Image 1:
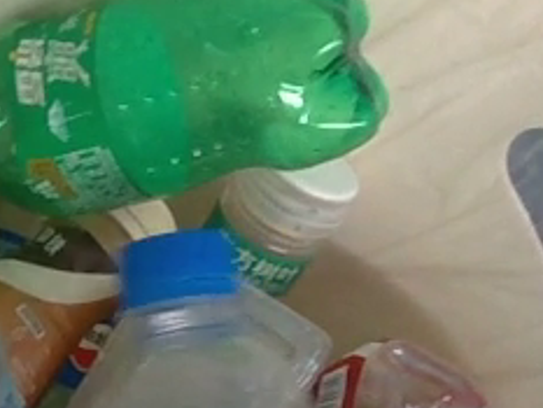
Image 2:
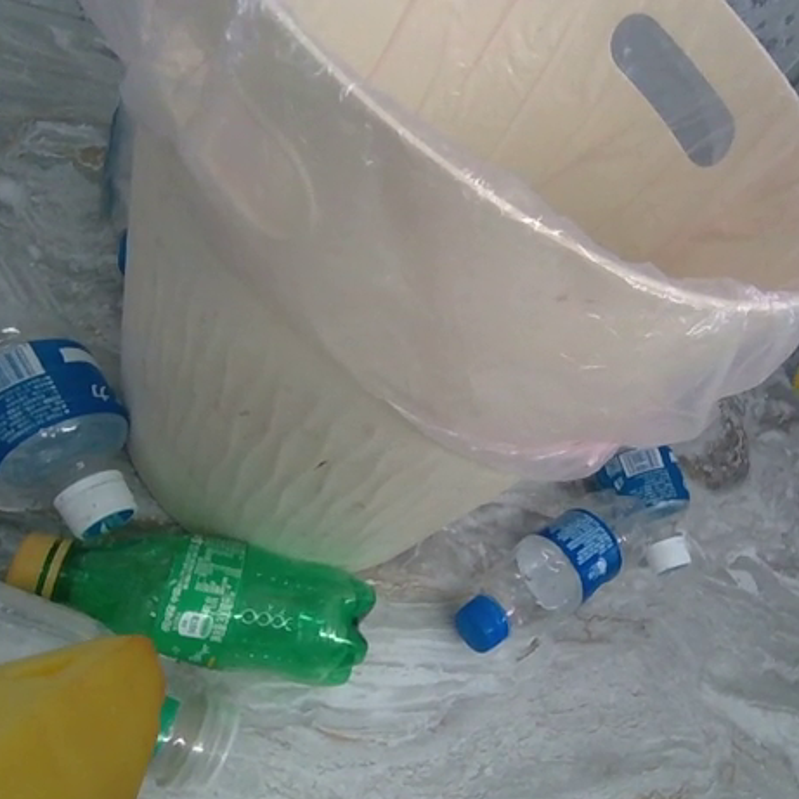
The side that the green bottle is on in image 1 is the left.
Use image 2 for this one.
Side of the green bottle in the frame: left.
